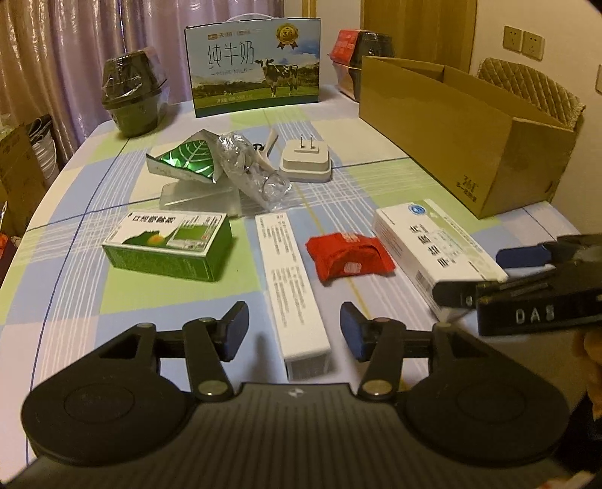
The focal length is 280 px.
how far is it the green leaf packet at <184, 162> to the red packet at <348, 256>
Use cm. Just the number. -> 18.7
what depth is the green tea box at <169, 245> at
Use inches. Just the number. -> 8.4
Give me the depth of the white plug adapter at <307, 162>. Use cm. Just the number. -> 32.3
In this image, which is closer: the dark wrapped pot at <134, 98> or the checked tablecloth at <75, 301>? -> checked tablecloth
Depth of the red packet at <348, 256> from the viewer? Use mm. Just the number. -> 216
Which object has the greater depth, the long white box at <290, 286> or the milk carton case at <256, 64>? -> milk carton case
